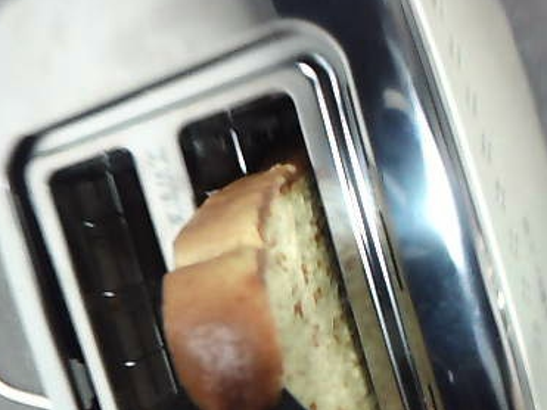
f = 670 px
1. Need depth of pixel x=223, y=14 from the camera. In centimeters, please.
17.3 cm
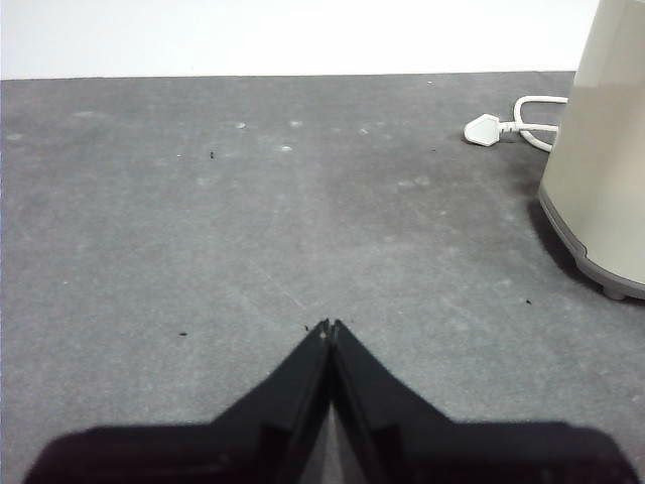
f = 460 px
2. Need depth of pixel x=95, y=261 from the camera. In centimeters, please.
32.4 cm
